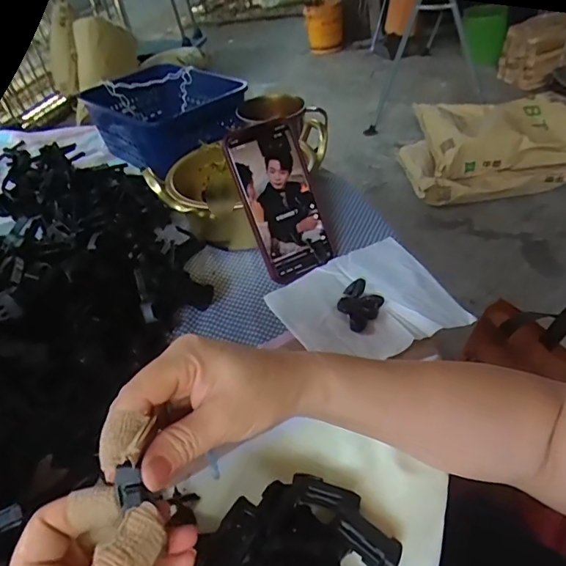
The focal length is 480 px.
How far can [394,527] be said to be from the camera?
1.007ft

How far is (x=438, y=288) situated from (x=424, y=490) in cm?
21.8

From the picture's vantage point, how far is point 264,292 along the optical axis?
499 mm

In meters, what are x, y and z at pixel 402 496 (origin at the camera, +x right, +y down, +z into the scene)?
(0.081, 0.144, 0.321)

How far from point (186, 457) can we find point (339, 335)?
0.747 feet

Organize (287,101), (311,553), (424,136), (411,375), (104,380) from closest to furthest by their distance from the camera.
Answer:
(311,553), (411,375), (104,380), (287,101), (424,136)

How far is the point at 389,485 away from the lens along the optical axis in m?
0.33

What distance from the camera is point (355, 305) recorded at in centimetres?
43.9

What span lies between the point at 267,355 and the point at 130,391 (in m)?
0.07

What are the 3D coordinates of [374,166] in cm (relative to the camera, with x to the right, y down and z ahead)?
(49.5, -63.4, 259.1)

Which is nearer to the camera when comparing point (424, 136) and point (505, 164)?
point (505, 164)

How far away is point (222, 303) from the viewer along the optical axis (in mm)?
495

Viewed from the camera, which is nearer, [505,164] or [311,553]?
[311,553]

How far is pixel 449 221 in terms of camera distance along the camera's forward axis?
74.30 inches

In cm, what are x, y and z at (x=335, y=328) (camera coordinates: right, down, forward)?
(4.8, 4.2, 43.9)

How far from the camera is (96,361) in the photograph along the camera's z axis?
14.99 inches

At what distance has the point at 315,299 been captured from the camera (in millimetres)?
469

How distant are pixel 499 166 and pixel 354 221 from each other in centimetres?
177.9

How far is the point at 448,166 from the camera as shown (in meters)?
2.16

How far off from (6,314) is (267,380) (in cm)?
20.6

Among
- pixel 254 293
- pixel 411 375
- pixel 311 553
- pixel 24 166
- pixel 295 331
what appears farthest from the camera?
pixel 24 166

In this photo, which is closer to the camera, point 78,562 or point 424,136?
point 78,562

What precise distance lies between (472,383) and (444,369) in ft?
0.07
